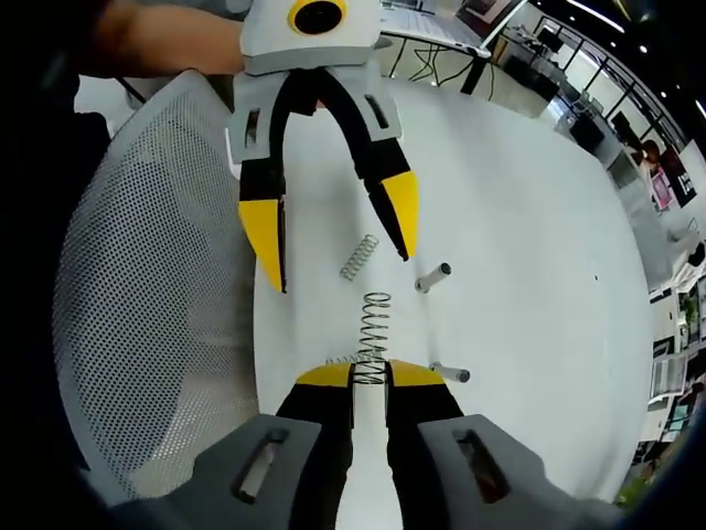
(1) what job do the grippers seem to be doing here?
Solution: they seem to be picking up and handling small springs and metal pins on a table.
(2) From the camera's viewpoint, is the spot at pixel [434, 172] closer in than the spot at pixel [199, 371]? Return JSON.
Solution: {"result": false}
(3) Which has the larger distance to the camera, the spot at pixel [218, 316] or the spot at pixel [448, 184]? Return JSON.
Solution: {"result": "spot at pixel [448, 184]"}
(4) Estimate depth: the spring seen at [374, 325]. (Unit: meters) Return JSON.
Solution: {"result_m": 0.214}
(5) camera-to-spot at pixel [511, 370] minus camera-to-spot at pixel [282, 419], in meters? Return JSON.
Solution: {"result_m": 0.162}
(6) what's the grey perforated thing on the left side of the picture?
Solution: it looks like the mesh back of a chair.
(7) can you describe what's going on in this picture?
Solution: a wide, fisheye view looks down on a white table with a few small metal parts on it, and a gripper with yellow-tipped jaws at the bottom is pinching one of them. a second, similar gripper reaches in from the top with its jaws open, and a person's arm is visible beside it. there's a mesh chair back on the left and an office with people and desks in the background on the right.
